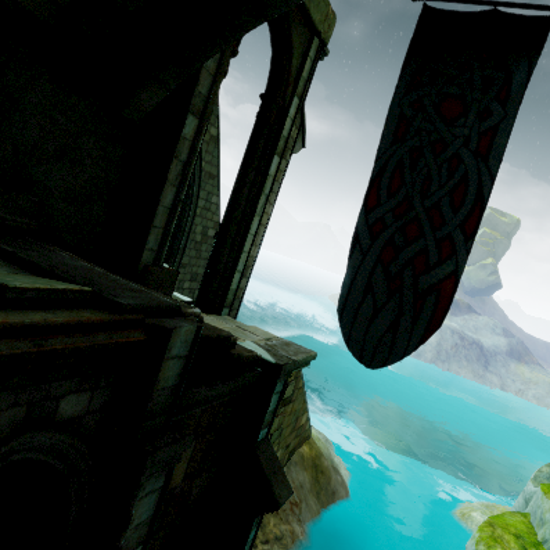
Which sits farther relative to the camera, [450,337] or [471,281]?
[471,281]

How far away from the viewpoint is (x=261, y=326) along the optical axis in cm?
6769

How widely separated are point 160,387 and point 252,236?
6952 mm

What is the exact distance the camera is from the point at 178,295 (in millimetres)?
11303

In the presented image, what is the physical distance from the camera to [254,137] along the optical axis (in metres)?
10.2

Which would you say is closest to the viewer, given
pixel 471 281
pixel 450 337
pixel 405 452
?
pixel 405 452

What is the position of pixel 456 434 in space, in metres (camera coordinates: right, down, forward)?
(16.37, 14.35, 39.02)

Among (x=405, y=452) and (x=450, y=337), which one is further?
(x=450, y=337)

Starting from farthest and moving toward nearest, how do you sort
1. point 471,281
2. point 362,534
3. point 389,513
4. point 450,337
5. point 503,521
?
point 471,281 → point 450,337 → point 389,513 → point 362,534 → point 503,521

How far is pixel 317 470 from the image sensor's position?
13768mm

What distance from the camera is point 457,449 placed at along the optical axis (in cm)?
3546

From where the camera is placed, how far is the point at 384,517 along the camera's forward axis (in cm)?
1490

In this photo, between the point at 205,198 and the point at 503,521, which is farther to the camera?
the point at 205,198

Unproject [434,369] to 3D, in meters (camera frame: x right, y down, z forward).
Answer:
(17.41, 10.28, 47.42)

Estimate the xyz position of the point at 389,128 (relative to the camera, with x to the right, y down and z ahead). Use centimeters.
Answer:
(155, -197, 589)

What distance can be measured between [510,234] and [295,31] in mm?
79351

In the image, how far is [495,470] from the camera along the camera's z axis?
34.6 meters

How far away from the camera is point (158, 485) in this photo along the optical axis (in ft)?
15.3

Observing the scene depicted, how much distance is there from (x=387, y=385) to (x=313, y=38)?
39609 millimetres

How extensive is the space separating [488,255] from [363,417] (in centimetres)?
4875

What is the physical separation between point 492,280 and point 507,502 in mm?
58434

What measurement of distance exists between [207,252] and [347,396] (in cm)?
3001

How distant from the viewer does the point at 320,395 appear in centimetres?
4298
